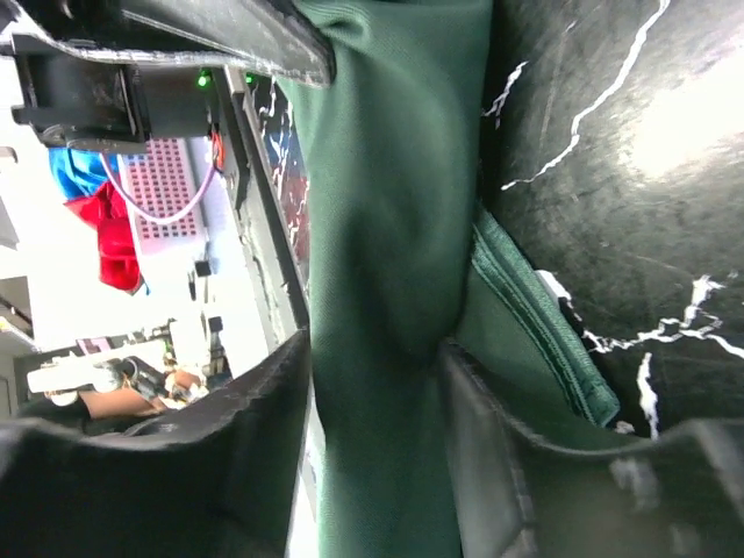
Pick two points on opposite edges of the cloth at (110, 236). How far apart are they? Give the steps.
Physical span ~ 15.9 cm
Edge pixels: (91, 195), (135, 289)
Span in the image = sqrt((135 - 91)**2 + (289 - 195)**2) = 104 px
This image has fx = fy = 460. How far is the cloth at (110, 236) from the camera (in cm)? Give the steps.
Depth = focal length * physical span / span in the image = 460 * 15.9 / 104 = 70.3 cm
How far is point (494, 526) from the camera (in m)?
0.078
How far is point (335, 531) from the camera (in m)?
0.137
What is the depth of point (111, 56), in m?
0.125
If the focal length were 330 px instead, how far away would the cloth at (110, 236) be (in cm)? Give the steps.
Depth = focal length * physical span / span in the image = 330 * 15.9 / 104 = 50.5 cm
